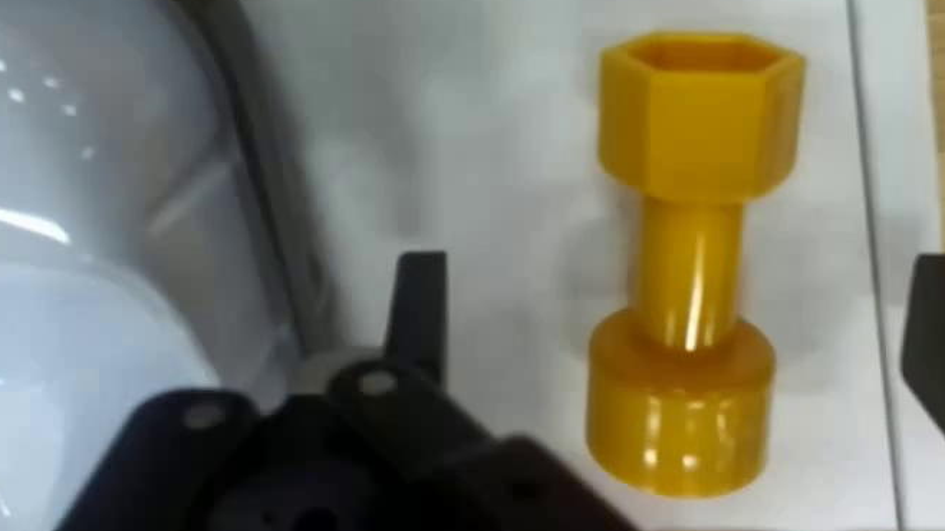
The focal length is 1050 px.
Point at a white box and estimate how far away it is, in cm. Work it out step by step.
Position in the image: (491, 0)
Edges: (313, 201), (935, 147)
Span in pixels = sqrt((935 - 313)^2 + (201 - 147)^2) = 624 px
Physical span: about 10.2 cm
Depth = focal length * physical span / span in pixels = 1050 * 10.2 / 624 = 17.2 cm
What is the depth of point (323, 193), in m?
0.18
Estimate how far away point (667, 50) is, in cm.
16.2
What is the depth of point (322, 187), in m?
0.18
